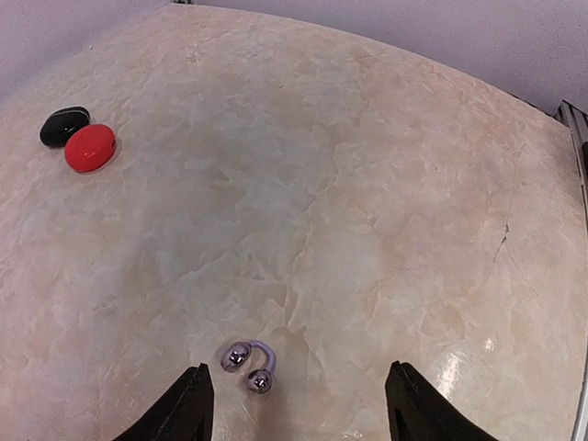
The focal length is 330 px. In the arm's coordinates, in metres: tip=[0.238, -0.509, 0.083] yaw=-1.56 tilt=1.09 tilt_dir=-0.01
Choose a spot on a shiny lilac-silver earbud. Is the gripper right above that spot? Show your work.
Shiny lilac-silver earbud: at (260, 378)
Going straight down, the gripper lands at: (294, 400)
Gap right in the image ~ -0.018 m
Gap up in the image ~ 0.011 m
Image right, in the arm's axes = (cos(yaw), sin(yaw)) = (cos(-1.56), sin(-1.56)) = (0.011, -1.000)
Image up, in the arm's axes = (-sin(yaw), cos(yaw)) = (1.000, 0.011)
Move = gap right * image right + gap up * image up = -0.018 * (0.011, -1.000) + 0.011 * (1.000, 0.011) = (0.011, 0.018) m
New position = tip + move = (0.238, -0.509) + (0.011, 0.018) = (0.249, -0.491) m
Distance to move = sqrt(0.011**2 + 0.018**2) = 0.021 m
Lined up (within 0.02 m)? 0.021 >= 0.02, so no
